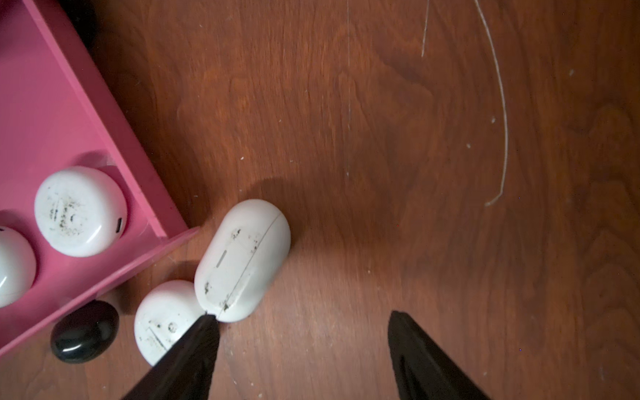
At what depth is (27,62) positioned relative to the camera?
145mm

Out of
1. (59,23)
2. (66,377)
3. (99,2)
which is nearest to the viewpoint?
(59,23)

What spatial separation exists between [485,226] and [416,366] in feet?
0.268

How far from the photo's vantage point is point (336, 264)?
0.469 feet

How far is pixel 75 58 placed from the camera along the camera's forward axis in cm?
11.6

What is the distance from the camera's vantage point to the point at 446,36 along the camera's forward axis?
128 mm

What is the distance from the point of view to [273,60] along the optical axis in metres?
0.138

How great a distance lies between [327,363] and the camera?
0.484 ft

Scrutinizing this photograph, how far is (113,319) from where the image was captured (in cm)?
14.1

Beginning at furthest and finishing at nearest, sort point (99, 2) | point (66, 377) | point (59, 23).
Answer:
1. point (66, 377)
2. point (99, 2)
3. point (59, 23)

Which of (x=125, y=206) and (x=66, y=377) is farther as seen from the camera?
(x=66, y=377)

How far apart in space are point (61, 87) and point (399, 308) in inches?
9.52

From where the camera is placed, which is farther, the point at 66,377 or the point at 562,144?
the point at 66,377

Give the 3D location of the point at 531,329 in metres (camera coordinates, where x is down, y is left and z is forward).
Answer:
(0.062, -0.108, 0.135)

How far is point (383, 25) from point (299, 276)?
0.138m

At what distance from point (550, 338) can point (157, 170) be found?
0.772ft

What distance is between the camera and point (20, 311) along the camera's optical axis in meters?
0.162

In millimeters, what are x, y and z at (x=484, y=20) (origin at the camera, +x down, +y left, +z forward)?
(-85, -83, 126)

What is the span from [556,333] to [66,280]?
0.949ft

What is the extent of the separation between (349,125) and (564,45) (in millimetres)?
108

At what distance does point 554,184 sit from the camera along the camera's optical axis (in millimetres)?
128

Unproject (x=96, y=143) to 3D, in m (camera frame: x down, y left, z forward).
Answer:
(-0.033, 0.140, 0.145)
